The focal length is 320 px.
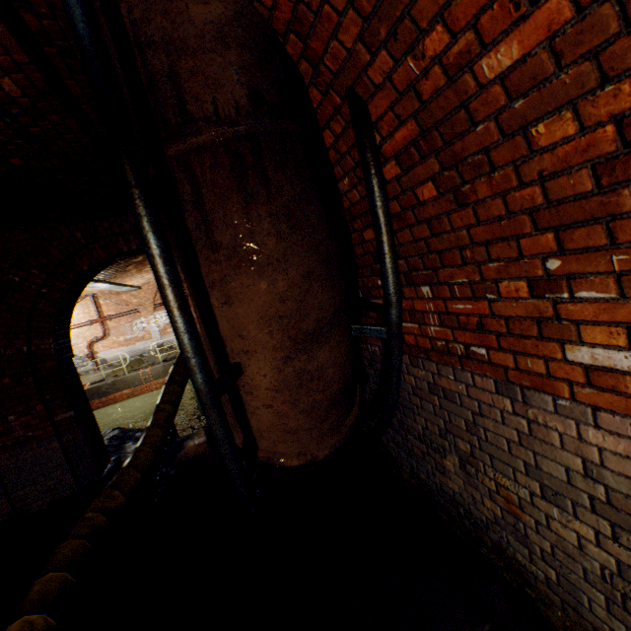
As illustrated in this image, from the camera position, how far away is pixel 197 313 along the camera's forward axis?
175 cm

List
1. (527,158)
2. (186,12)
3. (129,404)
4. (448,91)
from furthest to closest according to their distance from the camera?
(129,404) → (186,12) → (448,91) → (527,158)

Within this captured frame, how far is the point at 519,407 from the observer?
5.35ft

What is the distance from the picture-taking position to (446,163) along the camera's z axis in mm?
1409

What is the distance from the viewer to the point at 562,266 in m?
1.19

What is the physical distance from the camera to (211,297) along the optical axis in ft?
5.28

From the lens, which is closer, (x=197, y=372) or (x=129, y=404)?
(x=197, y=372)

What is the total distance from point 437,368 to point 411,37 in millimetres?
1781

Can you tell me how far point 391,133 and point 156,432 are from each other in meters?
6.16

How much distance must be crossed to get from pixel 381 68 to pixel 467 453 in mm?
2273

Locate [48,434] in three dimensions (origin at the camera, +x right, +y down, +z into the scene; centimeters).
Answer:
(-427, 190, 505)

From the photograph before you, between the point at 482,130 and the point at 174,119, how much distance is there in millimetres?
1303

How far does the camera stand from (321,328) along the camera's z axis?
1704 millimetres

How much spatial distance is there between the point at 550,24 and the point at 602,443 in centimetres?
149

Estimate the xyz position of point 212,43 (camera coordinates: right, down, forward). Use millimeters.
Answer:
(-443, -1169, 1357)

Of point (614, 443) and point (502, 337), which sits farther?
point (502, 337)

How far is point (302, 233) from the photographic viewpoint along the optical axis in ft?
5.10

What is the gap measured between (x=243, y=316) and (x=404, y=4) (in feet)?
4.48

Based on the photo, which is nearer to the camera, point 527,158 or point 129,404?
point 527,158

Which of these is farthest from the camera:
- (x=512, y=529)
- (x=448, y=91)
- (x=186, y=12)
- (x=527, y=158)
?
(x=512, y=529)

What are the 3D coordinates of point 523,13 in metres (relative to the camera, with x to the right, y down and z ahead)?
(0.59, -0.85, 0.89)

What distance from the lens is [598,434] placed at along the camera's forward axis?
4.25 ft

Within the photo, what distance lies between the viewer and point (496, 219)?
1.35m
